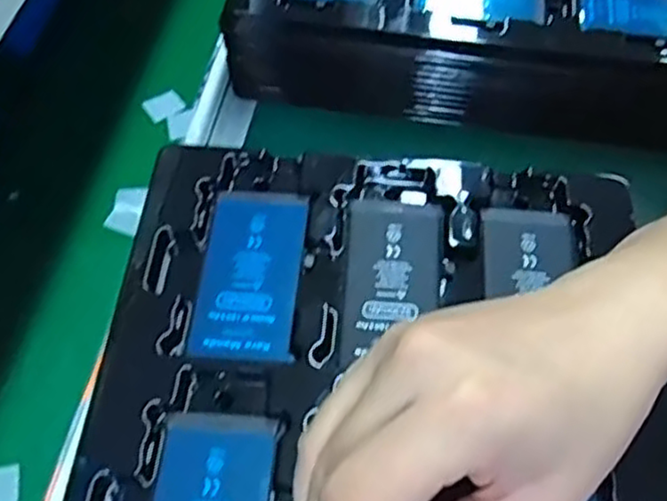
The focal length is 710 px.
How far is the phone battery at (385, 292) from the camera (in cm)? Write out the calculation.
Edge pixels: (358, 200), (346, 366)
Physical size ≈ 7.4 cm
Size in pixels = √((358 - 346)² + (366 - 200)²) = 166 px
Depth = focal length × physical size / size in pixels = 710 × 7.4 / 166 = 31.7 cm
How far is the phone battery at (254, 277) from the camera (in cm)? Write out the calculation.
Edge pixels: (259, 193), (239, 361)
Physical size ≈ 7.4 cm
Size in pixels = √((259 - 239)² + (361 - 193)²) = 169 px
Depth = focal length × physical size / size in pixels = 710 × 7.4 / 169 = 31.1 cm
